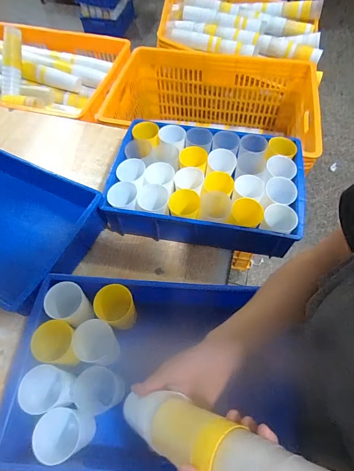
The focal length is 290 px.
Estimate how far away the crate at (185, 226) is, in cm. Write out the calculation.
Opposite edges: (107, 177), (304, 201)
Real size ~ 46.0 cm
Apparent size = sqrt((304 - 107)**2 + (201 - 177)**2) = 198 px
Depth = focal length * real size / apparent size = 290 * 46.0 / 198 = 67.4 cm
